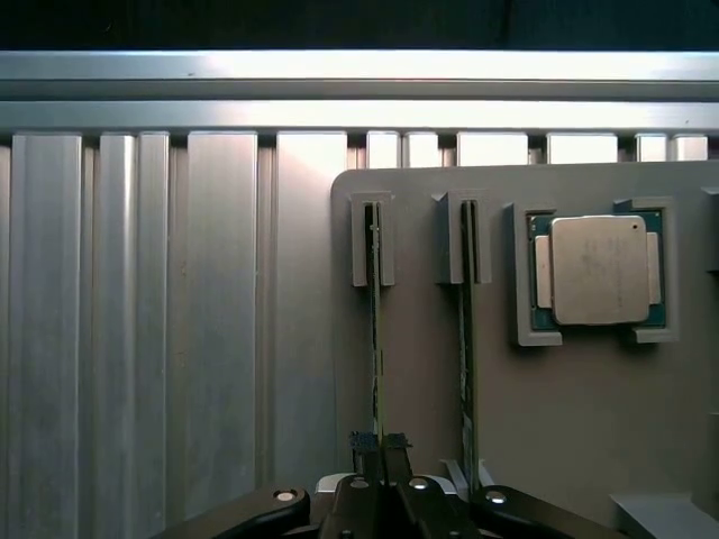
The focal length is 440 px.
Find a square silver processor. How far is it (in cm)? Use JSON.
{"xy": [600, 275], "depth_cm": 17.1}
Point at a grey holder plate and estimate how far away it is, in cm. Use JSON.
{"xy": [590, 418], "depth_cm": 18.5}
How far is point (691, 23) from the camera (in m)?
1.074
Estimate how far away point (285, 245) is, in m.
0.195
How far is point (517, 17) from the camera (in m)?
1.063
